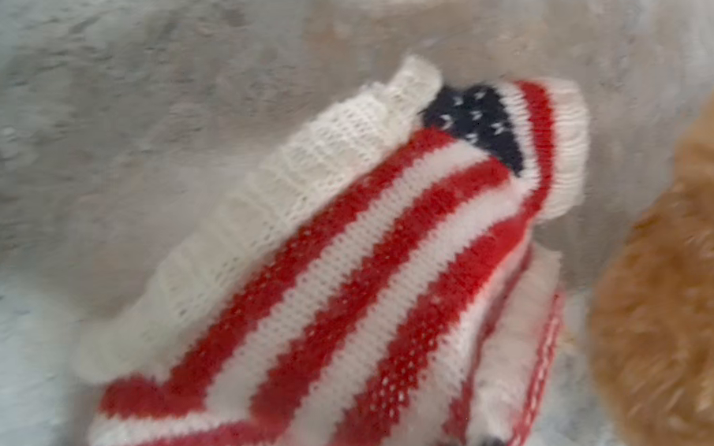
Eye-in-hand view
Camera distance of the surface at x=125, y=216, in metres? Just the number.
0.161
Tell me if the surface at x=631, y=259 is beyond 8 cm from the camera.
yes
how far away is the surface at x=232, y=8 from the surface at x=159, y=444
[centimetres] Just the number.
10.9
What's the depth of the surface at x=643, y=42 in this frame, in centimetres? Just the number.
25.4
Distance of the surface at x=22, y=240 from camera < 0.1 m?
no
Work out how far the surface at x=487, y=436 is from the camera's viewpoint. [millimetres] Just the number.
94
